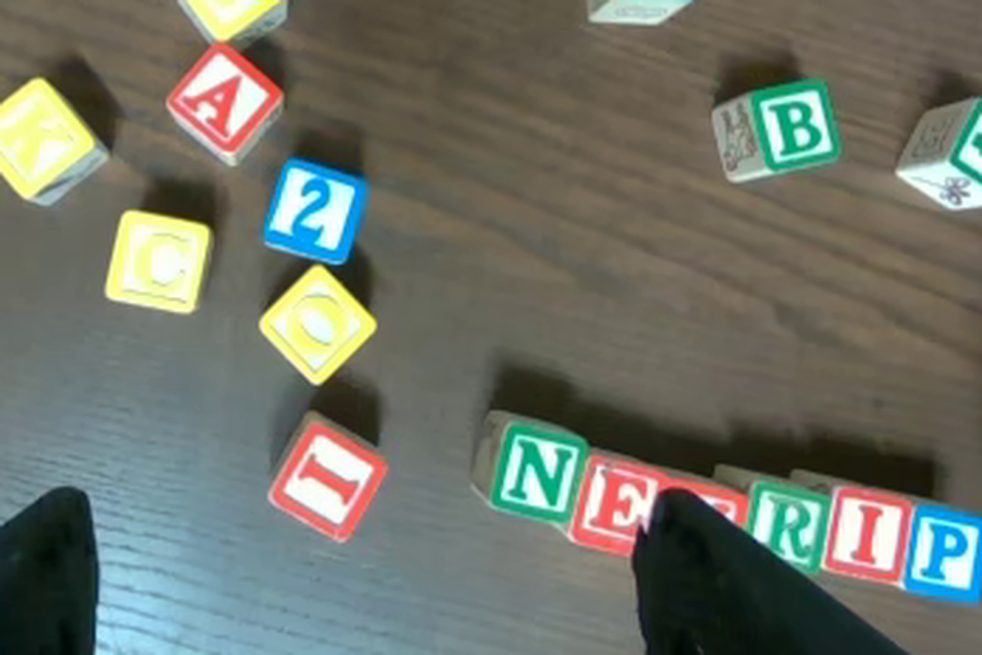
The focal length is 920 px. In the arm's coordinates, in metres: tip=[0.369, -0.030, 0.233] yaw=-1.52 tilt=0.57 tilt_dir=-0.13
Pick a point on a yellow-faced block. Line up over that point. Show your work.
Yellow-faced block: pixel (319, 327)
Spot straight below the gripper: (280, 379)
Error right in the picture ≈ 0.011 m
Error up in the picture ≈ 0.020 m
Picture right, in the arm's axes = (cos(yaw), sin(yaw)) = (cos(-1.52), sin(-1.52)) = (0.051, -0.999)
Picture up, in the arm's axes = (-sin(yaw), cos(yaw)) = (0.999, 0.051)
Move = error right · picture right + error up · picture up = 0.011 · (0.051, -0.999) + 0.020 · (0.999, 0.051) = (0.021, -0.010) m
Goal = tip + move = (0.369, -0.030) + (0.021, -0.010) = (0.390, -0.040) m
Length of the move = √(0.021² + (-0.010)²) = 0.023 m
Lined up to begin with (within 0.02 m)? 0.023 ≥ 0.02, so no
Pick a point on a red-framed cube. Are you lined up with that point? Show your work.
Red-framed cube: pixel (226, 102)
Spot straight below the gripper: (280, 379)
Error right in the picture ≈ -0.021 m
Error up in the picture ≈ 0.095 m
Picture right, in the arm's axes = (cos(yaw), sin(yaw)) = (cos(-1.52), sin(-1.52)) = (0.051, -0.999)
Picture up, in the arm's axes = (-sin(yaw), cos(yaw)) = (0.999, 0.051)
Move = error right · picture right + error up · picture up = -0.021 · (0.051, -0.999) + 0.095 · (0.999, 0.051) = (0.094, 0.026) m
Goal = tip + move = (0.369, -0.030) + (0.094, 0.026) = (0.463, -0.004) m
Length of the move = √(0.094² + 0.026²) = 0.098 m
Lined up (within 0.02 m)? 0.098 ≥ 0.02, so no
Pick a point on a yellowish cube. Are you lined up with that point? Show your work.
Yellowish cube: pixel (46, 150)
Spot straight below the gripper: (280, 379)
Error right in the picture ≈ -0.080 m
Error up in the picture ≈ 0.077 m
Picture right, in the arm's axes = (cos(yaw), sin(yaw)) = (cos(-1.52), sin(-1.52)) = (0.051, -0.999)
Picture up, in the arm's axes = (-sin(yaw), cos(yaw)) = (0.999, 0.051)
Move = error right · picture right + error up · picture up = -0.080 · (0.051, -0.999) + 0.077 · (0.999, 0.051) = (0.073, 0.084) m
Goal = tip + move = (0.369, -0.030) + (0.073, 0.084) = (0.442, 0.054) m
Length of the move = √(0.073² + 0.084²) = 0.111 m
Lined up (within 0.02 m)? 0.111 ≥ 0.02, so no
